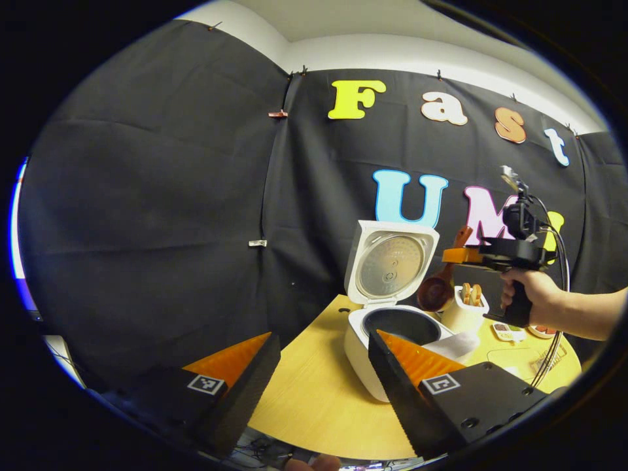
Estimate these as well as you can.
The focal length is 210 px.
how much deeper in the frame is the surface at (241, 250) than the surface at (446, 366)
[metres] 0.796
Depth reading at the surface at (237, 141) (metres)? 0.750
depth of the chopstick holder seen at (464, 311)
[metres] 0.484
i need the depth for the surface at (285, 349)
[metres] 0.509
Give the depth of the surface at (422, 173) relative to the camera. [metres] 0.784
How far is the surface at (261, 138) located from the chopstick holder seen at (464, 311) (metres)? 1.124
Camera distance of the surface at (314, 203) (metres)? 0.938
